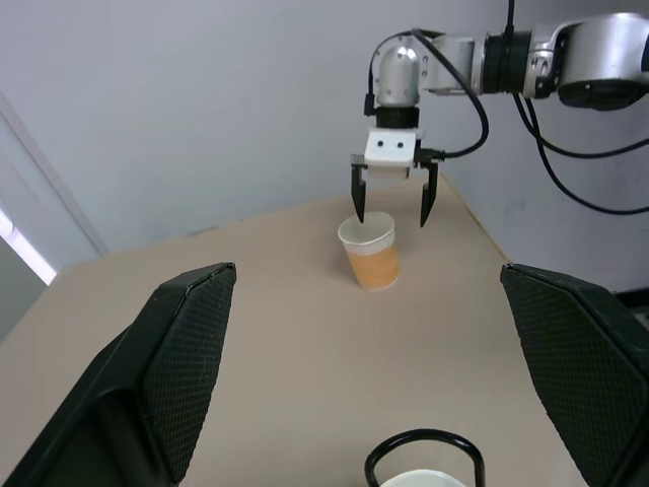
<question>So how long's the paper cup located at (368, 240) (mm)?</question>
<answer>91</answer>
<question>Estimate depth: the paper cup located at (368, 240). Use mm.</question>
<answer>496</answer>
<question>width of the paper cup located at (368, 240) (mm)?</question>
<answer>56</answer>
